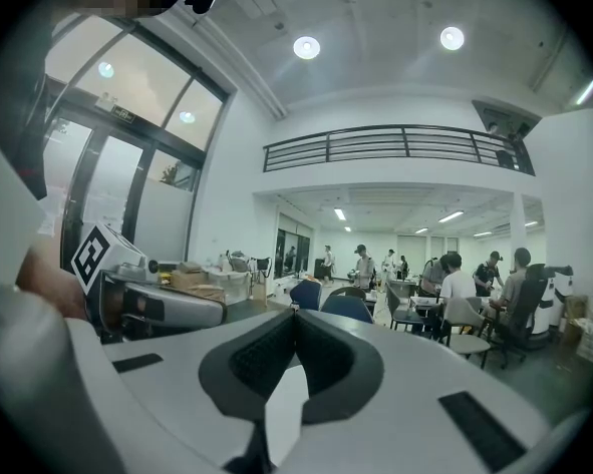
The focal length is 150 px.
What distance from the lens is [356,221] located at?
643.5 centimetres

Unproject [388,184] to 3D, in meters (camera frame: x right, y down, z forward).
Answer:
(1.715, -0.967, 2.504)

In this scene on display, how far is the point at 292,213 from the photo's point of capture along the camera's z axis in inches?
224.12

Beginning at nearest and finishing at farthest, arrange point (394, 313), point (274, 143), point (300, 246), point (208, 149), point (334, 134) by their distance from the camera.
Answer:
point (394, 313) < point (208, 149) < point (334, 134) < point (274, 143) < point (300, 246)

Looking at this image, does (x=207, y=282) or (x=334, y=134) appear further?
(x=334, y=134)

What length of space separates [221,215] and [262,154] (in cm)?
221.4

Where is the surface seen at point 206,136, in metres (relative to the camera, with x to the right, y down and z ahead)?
(-2.021, -2.254, 2.750)

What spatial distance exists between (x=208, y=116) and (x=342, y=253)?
7100mm

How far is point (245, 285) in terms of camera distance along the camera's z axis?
338.3cm

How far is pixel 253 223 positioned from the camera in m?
3.853

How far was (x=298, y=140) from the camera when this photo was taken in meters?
3.544

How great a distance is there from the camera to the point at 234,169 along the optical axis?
123.62 inches

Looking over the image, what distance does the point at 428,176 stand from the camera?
6.973ft

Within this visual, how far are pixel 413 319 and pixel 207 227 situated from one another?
368.5cm

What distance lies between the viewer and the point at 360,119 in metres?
2.967

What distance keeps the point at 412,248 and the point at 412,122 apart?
5.591 meters

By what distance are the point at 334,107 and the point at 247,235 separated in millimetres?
4149

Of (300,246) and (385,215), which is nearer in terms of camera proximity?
(385,215)

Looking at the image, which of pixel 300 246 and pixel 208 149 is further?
pixel 300 246

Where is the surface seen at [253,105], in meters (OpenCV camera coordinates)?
(-1.187, -3.648, 3.358)

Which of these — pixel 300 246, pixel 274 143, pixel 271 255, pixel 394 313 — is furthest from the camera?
pixel 300 246

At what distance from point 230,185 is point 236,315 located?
2.670 metres

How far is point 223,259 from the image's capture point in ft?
7.868
